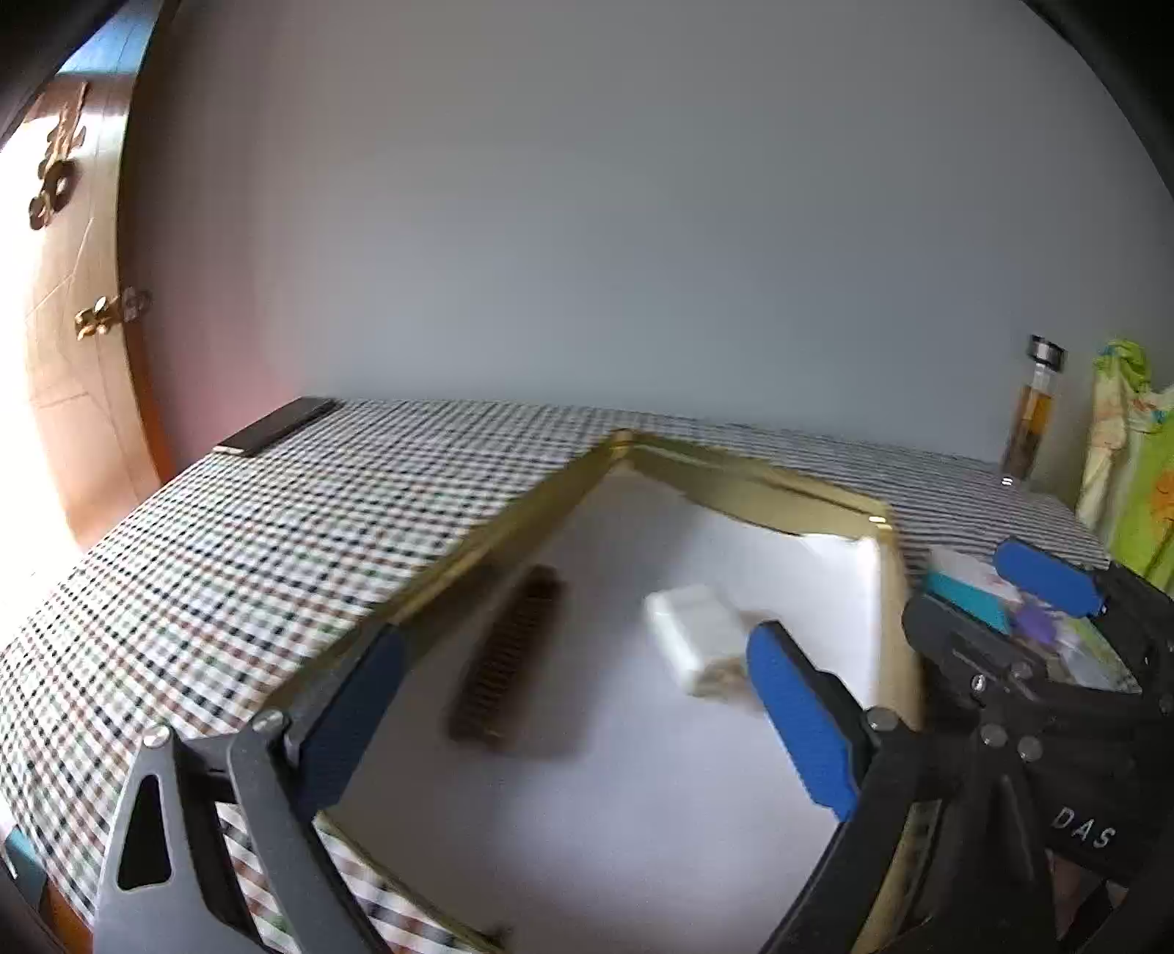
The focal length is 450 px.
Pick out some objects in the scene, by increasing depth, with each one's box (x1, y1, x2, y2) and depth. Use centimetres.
brown ridged object: [448, 565, 564, 750], 14.8 cm
white block: [645, 585, 748, 696], 17.1 cm
gold rectangular tray: [264, 430, 922, 954], 26.8 cm
black smartphone: [213, 397, 338, 456], 39.3 cm

